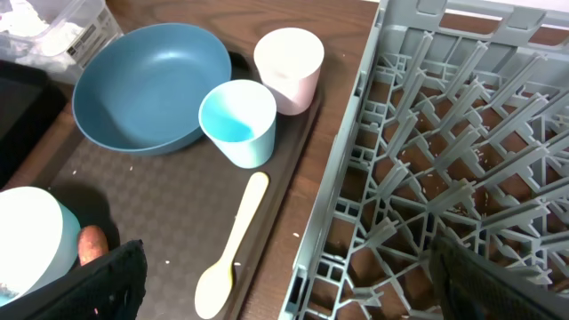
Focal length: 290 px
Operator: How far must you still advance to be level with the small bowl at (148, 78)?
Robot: Around 0.353 m forward.
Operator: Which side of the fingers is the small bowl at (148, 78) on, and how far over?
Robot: Best guess: 0.195 m to the left.
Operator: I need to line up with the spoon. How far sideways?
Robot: 0.067 m to the left, more or less.
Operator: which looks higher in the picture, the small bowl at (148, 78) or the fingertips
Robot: The small bowl at (148, 78) is higher in the picture.
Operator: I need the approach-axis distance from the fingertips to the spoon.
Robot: Close to 0.142 m.
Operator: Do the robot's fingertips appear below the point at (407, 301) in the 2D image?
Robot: No.
